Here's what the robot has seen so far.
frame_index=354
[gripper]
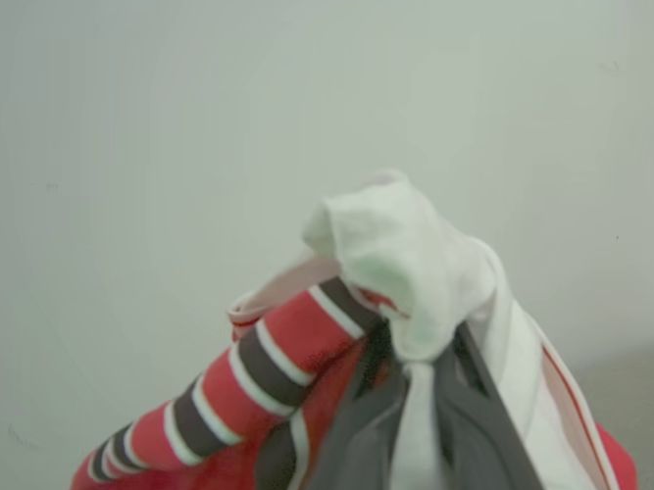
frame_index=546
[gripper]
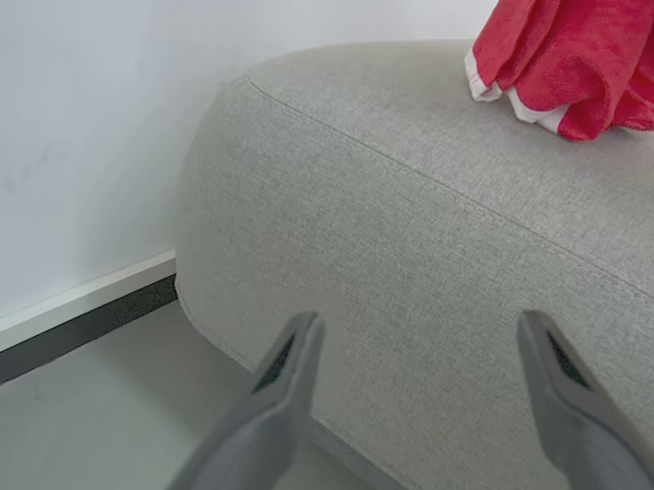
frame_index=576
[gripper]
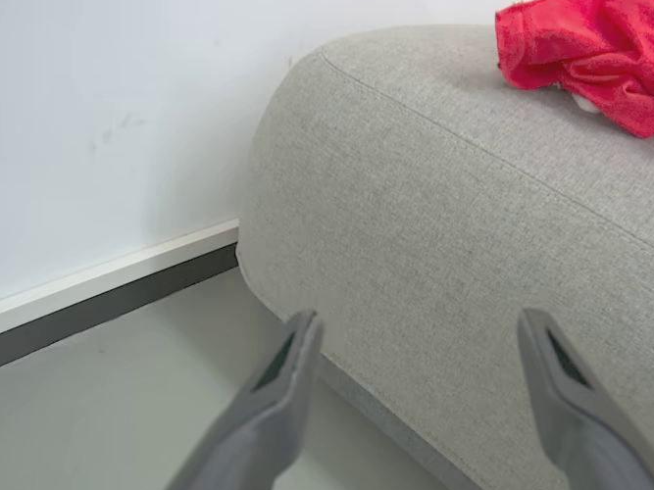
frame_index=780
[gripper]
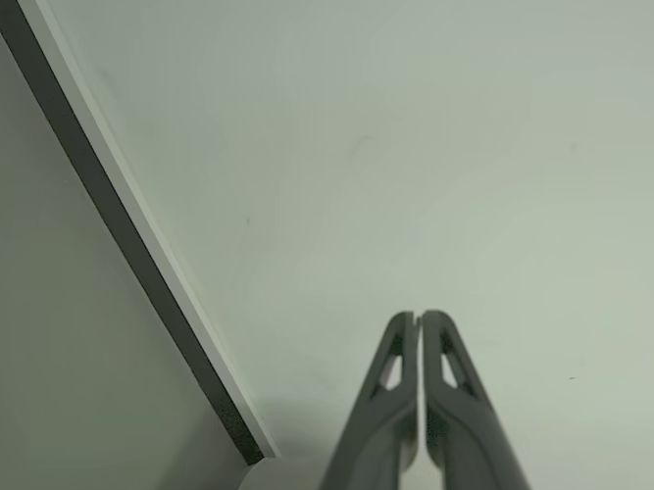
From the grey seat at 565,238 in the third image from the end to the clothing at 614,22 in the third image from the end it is 14 centimetres.
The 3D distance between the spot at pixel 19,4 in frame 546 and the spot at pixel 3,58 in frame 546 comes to 4 centimetres.
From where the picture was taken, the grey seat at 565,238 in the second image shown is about 25 centimetres away.
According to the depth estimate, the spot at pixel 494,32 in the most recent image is 49 centimetres from the camera.
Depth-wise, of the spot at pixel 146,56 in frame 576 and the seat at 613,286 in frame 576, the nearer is the seat at 613,286 in frame 576.
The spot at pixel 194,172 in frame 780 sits 64 centimetres from the camera.
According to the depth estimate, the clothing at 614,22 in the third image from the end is 28 centimetres from the camera.
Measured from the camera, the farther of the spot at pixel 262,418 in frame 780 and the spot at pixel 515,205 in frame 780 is the spot at pixel 262,418 in frame 780.
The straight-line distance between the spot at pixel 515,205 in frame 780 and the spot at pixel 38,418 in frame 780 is 60 centimetres.
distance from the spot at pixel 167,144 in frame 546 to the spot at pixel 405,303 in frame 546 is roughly 34 centimetres
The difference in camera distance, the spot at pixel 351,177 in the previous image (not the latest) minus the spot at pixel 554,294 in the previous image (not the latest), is 8 centimetres.
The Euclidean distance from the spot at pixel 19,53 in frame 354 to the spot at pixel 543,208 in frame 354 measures 69 centimetres.
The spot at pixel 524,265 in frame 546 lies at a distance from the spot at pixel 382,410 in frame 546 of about 15 centimetres.
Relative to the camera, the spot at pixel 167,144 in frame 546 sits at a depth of 52 centimetres.
